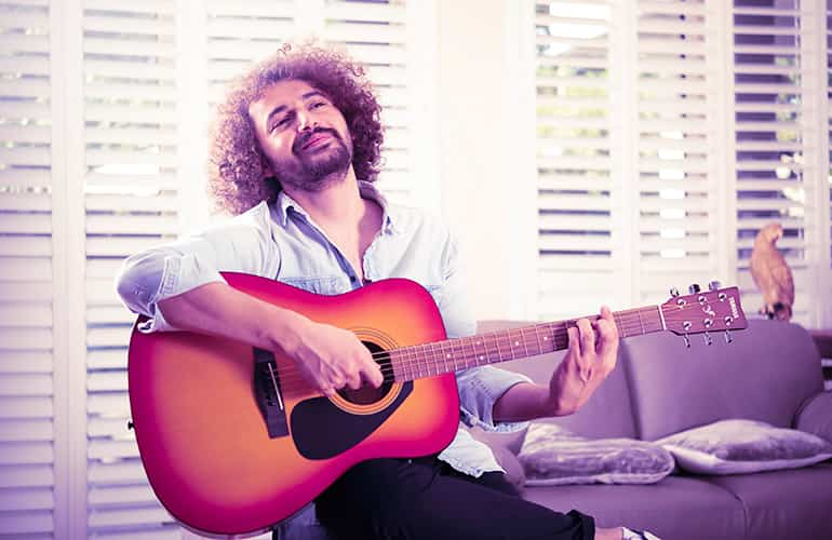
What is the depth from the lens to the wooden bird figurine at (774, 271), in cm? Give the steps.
Edge pixels: (762, 227), (782, 320)
Actual span across the line of sight ≈ 33.9 cm
Apparent span = √((782 - 762)² + (320 - 227)²) = 95 px
Focal length ≈ 880 px
Distance = focal length × actual span / apparent span = 880 × 33.9 / 95 = 314.0 cm
